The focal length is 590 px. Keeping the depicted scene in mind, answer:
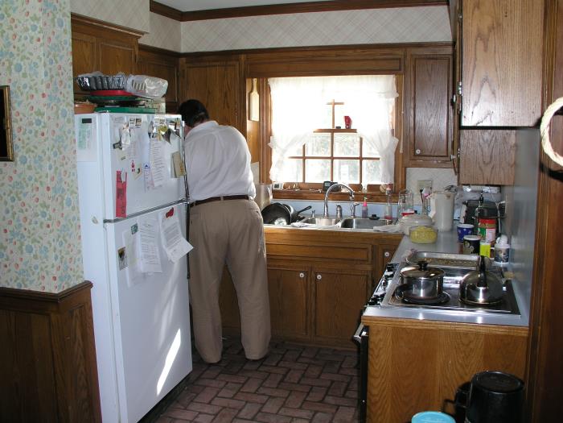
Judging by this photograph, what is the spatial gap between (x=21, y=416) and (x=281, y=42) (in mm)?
2870

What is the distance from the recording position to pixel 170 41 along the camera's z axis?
427 centimetres

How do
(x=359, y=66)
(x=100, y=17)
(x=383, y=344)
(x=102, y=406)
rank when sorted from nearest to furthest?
(x=383, y=344) → (x=102, y=406) → (x=100, y=17) → (x=359, y=66)

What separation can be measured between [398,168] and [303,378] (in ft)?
5.61

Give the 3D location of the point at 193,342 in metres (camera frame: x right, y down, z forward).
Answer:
(-0.59, 0.88, 3.98)

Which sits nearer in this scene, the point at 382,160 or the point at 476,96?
the point at 476,96

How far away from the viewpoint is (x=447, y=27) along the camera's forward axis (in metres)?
3.86

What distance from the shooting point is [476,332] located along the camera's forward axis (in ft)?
6.79

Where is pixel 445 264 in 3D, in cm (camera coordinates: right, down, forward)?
(79, 25, 284)

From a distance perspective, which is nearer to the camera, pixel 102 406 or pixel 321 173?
pixel 102 406

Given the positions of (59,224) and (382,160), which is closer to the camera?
(59,224)

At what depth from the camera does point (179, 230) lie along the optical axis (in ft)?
10.2

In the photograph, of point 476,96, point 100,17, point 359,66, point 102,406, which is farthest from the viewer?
point 359,66

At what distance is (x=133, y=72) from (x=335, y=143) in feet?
5.39

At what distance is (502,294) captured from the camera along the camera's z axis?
7.41 feet

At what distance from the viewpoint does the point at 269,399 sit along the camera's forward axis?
316cm

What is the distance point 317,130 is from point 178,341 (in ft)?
6.76

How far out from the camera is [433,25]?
390 cm

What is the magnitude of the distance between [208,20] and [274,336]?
231 cm

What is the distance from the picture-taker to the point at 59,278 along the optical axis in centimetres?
243

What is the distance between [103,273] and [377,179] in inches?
96.9

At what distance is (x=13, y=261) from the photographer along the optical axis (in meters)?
2.49

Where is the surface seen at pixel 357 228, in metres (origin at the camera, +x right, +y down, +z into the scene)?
(0.54, 0.12, 4.21)
